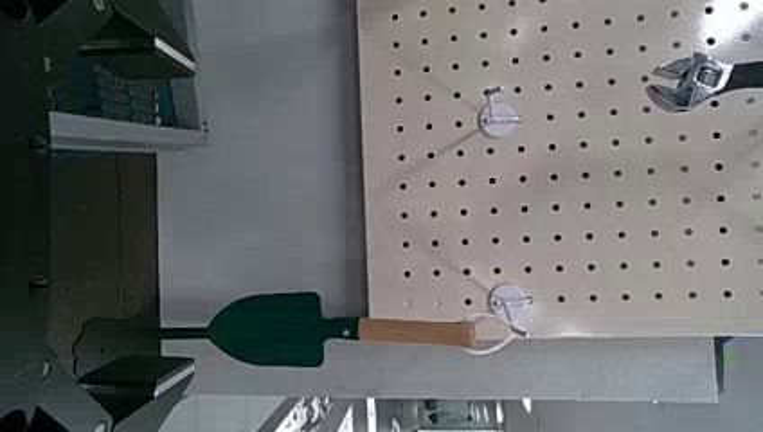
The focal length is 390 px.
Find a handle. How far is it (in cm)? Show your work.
Position in the image: (377, 330)
Edge pixels: (358, 330), (475, 335)
Apparent size = sqrt((475 - 358)^2 + (335 - 330)^2) = 117 px
Real size: about 8.8 cm
Depth = focal length * real size / apparent size = 390 * 8.8 / 117 = 29.3 cm
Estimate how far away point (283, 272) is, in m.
0.438
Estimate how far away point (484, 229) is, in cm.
37.7
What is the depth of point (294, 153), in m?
0.438
